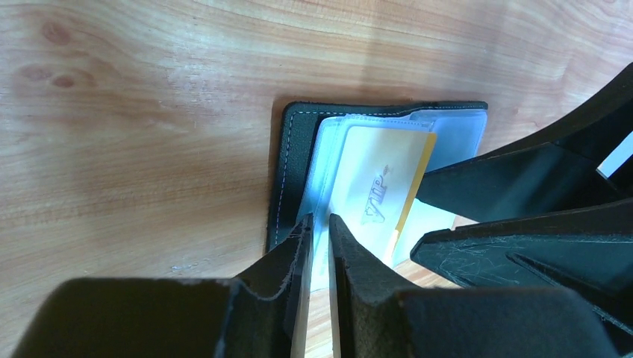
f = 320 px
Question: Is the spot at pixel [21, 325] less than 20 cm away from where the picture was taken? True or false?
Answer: True.

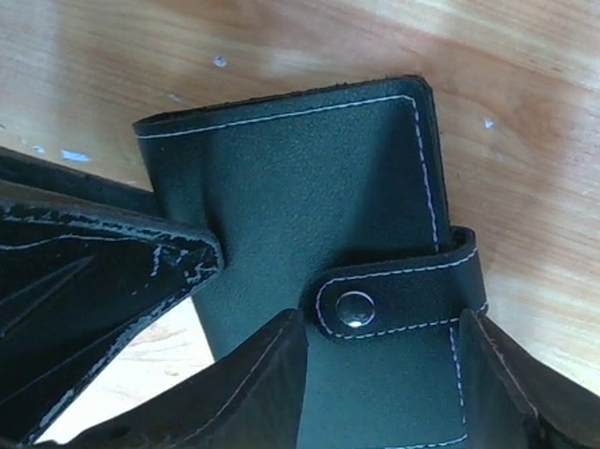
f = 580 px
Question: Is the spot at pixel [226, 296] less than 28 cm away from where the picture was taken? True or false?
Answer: True.

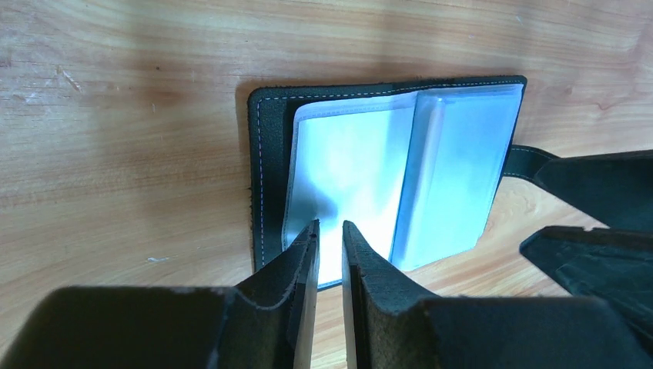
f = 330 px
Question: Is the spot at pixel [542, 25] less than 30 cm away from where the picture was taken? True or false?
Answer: True.

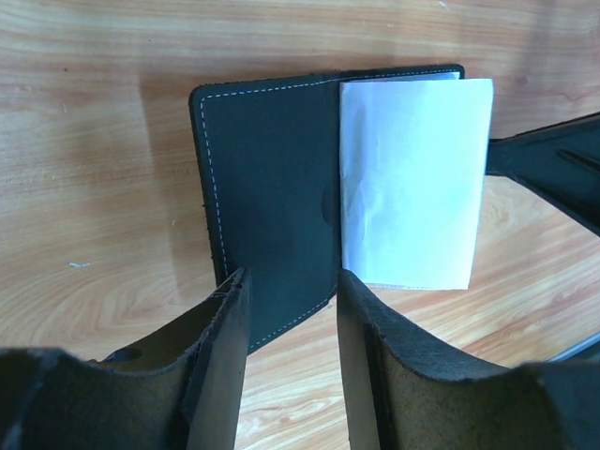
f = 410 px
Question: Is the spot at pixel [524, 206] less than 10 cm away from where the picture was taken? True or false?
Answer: False.

